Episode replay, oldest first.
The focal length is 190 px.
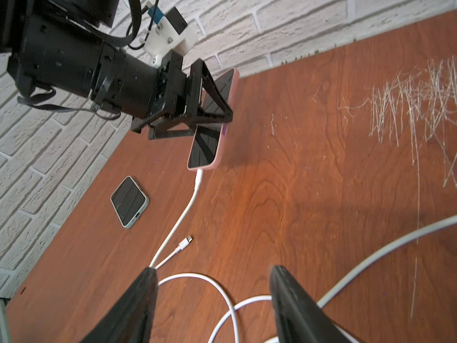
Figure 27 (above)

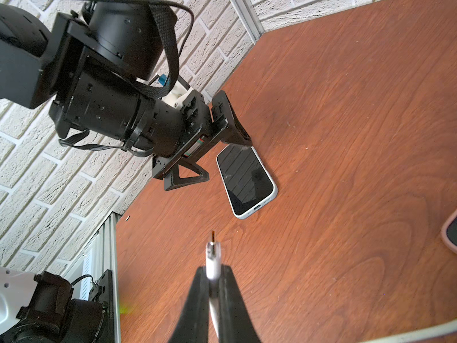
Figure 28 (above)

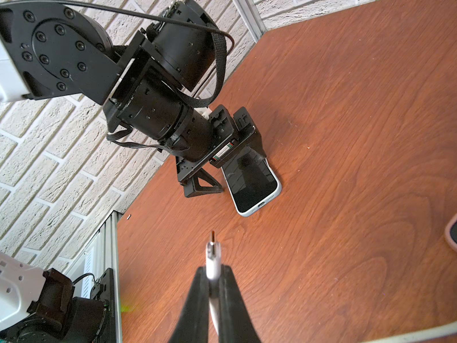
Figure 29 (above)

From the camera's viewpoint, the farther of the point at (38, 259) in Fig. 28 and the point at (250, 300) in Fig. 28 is the point at (38, 259) in Fig. 28.
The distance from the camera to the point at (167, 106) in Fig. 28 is 210 mm.
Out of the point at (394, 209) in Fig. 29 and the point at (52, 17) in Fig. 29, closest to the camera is the point at (52, 17) in Fig. 29.
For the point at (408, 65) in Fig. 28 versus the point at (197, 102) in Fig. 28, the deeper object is the point at (408, 65) in Fig. 28.
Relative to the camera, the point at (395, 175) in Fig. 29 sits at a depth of 206 mm.
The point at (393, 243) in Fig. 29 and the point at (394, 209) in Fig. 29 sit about 30 mm from each other.
